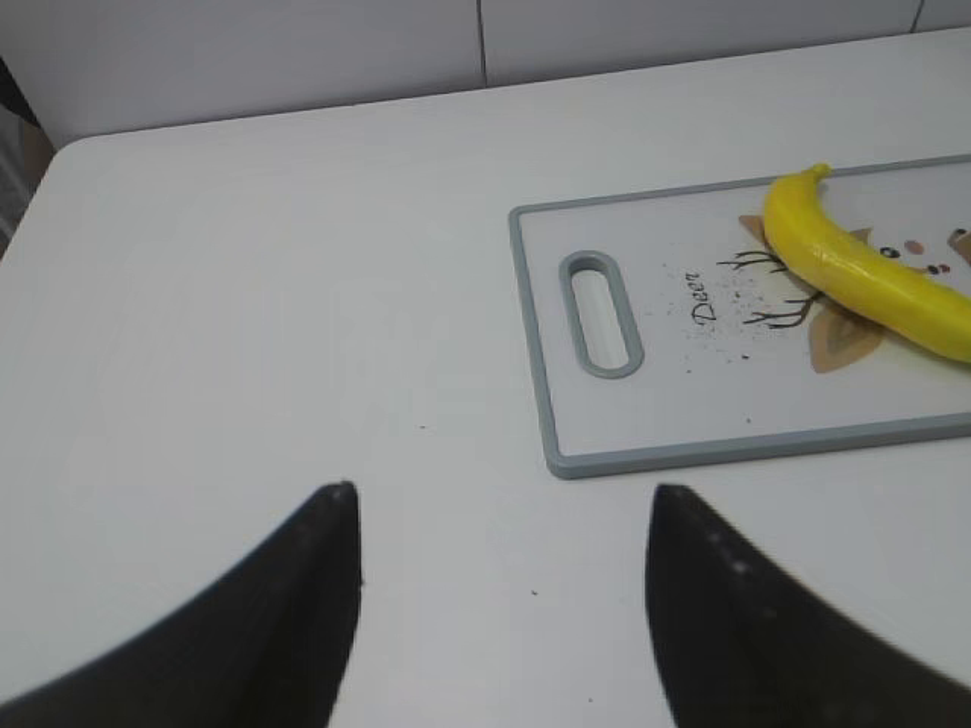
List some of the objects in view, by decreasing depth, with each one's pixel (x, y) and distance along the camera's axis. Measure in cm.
1. white cutting board: [716, 381], 42.5 cm
2. yellow banana: [936, 317], 40.8 cm

